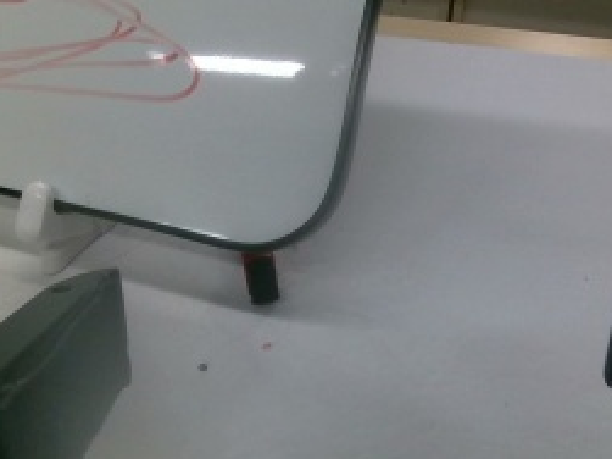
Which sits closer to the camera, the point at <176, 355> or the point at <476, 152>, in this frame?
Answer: the point at <176, 355>
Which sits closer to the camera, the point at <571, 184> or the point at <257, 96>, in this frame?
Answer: the point at <257, 96>
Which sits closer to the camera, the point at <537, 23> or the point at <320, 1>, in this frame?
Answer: the point at <320, 1>
